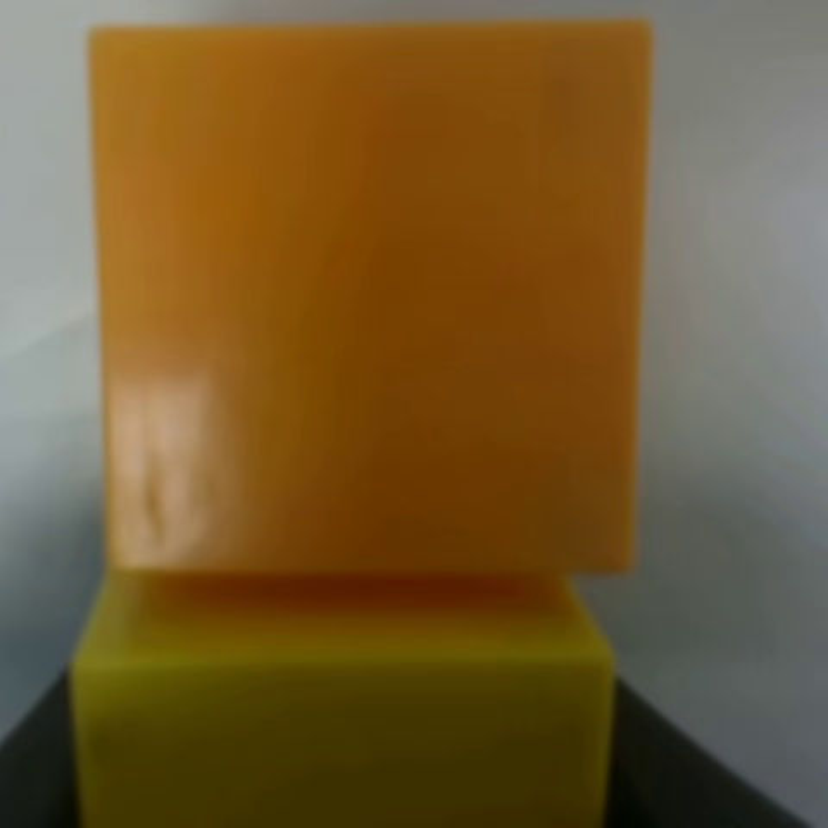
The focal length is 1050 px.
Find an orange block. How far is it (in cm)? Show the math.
Pixel: (370, 228)
Edges: (102, 297), (639, 297)
Apparent size = 639 - 102 = 537 px
Real size ≈ 4.7 cm
Depth = focal length × real size / apparent size = 1050 × 4.7 / 537 = 9.2 cm
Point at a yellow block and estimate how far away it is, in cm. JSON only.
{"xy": [407, 680], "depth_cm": 9.3}
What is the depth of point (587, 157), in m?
0.09
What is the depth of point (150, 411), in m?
0.10
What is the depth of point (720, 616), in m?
0.13
